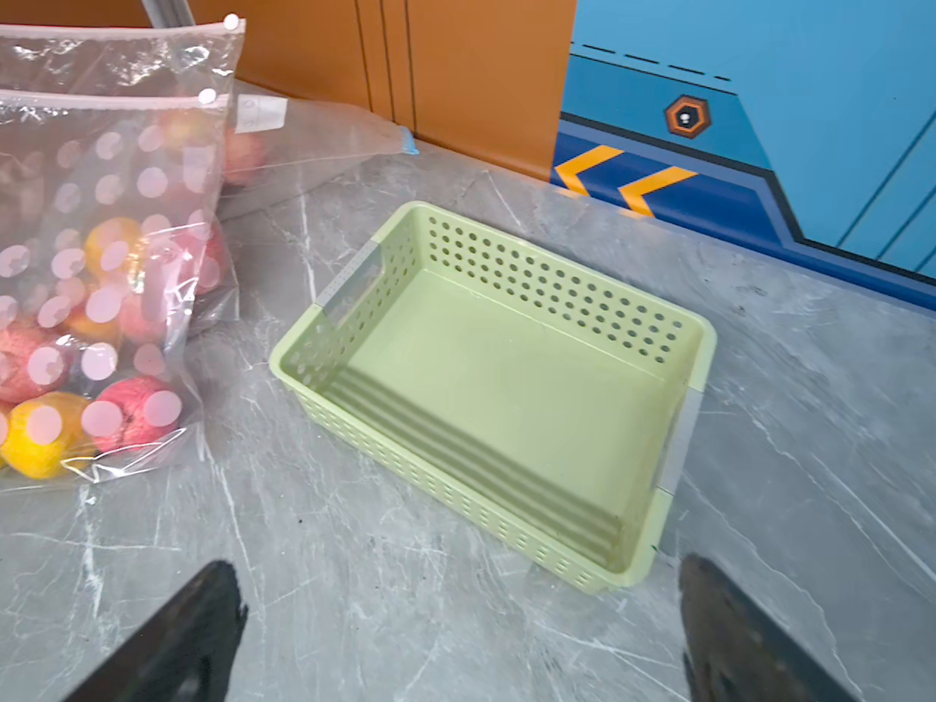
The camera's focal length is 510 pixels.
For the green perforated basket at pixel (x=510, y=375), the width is 30cm.
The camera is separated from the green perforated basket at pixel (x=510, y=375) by 47cm.
